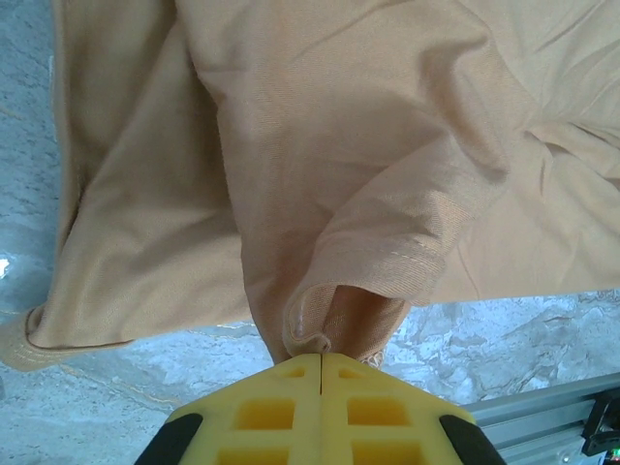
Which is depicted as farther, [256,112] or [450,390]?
[450,390]

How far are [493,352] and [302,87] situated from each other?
231mm

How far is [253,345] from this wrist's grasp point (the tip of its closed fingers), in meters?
0.092

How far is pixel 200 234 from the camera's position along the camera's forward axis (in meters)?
0.147

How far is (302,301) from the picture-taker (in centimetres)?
9.5

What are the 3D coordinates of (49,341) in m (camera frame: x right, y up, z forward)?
(-0.091, -0.037, 0.129)

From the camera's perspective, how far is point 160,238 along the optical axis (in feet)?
0.460

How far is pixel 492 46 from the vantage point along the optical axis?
161mm

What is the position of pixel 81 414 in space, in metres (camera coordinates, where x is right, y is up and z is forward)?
(-0.094, -0.073, 0.152)

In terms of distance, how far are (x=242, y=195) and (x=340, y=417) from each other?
8.2cm

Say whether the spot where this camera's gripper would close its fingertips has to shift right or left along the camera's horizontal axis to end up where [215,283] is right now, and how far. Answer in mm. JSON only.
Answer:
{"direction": "left", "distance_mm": 42}

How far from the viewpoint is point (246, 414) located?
71mm

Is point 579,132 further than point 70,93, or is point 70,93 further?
point 579,132

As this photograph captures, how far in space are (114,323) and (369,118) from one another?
0.399ft

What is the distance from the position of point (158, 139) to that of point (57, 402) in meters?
0.109

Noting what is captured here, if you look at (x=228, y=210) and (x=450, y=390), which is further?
(x=450, y=390)

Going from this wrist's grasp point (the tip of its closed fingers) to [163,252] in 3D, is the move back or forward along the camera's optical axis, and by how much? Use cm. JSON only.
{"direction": "forward", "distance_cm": 4.8}

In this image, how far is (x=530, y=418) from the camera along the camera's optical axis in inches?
12.56

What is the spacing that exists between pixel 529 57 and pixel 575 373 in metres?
0.287

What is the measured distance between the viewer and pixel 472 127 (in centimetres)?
15.4

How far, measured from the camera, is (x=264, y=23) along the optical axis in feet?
0.399

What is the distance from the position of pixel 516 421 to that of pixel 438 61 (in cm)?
29.9

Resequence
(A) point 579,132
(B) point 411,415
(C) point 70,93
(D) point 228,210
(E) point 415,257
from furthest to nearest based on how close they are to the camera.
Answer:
(A) point 579,132 > (D) point 228,210 > (C) point 70,93 > (E) point 415,257 > (B) point 411,415

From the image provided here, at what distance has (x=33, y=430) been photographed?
0.478 ft

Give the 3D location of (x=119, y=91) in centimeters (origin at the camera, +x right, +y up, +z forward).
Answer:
(-6.5, 4.7, 12.6)

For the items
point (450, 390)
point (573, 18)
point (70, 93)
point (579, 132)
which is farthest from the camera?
point (450, 390)

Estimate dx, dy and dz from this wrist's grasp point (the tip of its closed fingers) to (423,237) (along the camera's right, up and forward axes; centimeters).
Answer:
(2.7, 3.4, 0.5)
